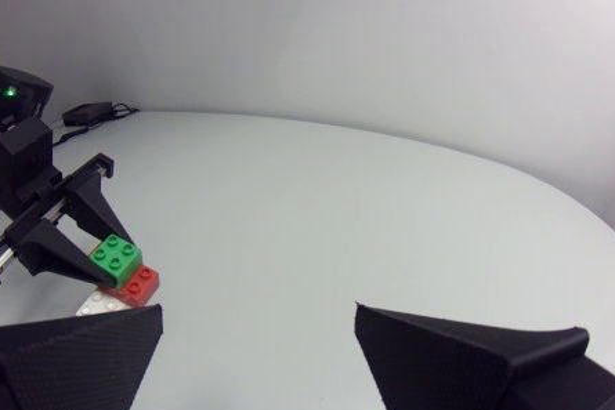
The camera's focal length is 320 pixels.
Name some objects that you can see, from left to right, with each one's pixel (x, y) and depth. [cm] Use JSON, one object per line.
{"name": "black power adapter", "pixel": [84, 115], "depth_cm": 94.9}
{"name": "white toy brick", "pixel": [98, 301], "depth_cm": 21.8}
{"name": "red toy brick", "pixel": [140, 287], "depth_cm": 22.0}

